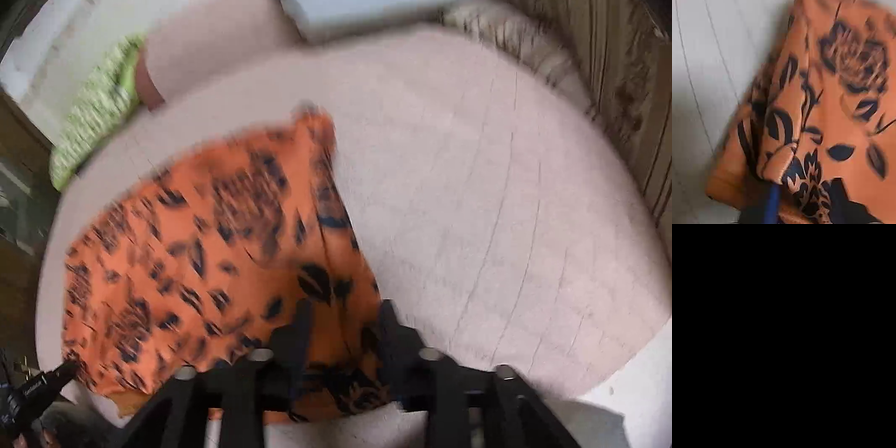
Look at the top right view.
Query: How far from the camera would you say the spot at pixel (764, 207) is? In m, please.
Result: 0.089 m.
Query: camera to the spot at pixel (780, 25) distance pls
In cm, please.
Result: 24.1 cm.
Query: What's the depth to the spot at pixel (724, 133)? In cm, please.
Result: 18.6 cm.
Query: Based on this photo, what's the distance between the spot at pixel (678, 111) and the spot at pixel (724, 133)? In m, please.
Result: 0.045 m.
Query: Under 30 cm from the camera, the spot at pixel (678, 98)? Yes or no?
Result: Yes.
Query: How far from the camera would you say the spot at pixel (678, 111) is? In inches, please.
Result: 7.2 in.
